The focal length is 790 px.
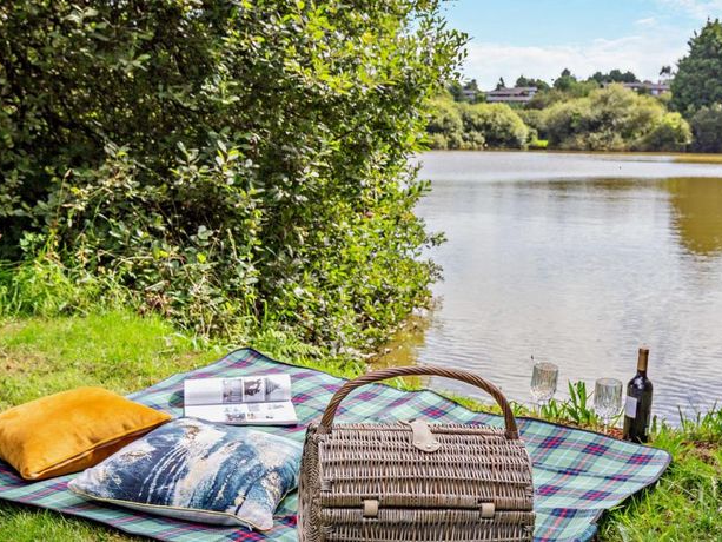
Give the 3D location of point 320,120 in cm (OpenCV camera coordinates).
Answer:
(-26, -99, 523)

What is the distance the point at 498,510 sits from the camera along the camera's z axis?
1726 millimetres

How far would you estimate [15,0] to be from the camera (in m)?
4.46

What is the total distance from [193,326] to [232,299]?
12.6 inches

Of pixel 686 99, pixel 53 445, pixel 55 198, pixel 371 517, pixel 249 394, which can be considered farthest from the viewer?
pixel 686 99

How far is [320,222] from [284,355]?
4.68 ft

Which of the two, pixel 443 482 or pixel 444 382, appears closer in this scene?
pixel 443 482

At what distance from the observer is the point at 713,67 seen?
164 feet

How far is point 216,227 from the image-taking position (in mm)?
4803

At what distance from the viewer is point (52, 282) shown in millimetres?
4112

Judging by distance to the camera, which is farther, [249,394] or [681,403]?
[681,403]

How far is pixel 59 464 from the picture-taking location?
7.78 ft

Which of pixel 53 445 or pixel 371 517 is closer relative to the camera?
pixel 371 517

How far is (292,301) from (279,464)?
2.65 m

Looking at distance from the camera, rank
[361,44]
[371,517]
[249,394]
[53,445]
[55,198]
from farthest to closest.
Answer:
1. [361,44]
2. [55,198]
3. [249,394]
4. [53,445]
5. [371,517]

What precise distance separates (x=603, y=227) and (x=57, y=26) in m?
8.81

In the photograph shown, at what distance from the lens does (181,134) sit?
15.7ft

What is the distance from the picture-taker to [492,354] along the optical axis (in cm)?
555

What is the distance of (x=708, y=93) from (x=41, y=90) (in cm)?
5137

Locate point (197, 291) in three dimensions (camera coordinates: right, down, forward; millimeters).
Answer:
(-877, 110, 4275)

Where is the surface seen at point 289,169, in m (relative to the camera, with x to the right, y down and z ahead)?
(-0.45, -0.63, 4.94)

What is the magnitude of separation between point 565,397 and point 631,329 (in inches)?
78.7

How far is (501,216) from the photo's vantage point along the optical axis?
501 inches
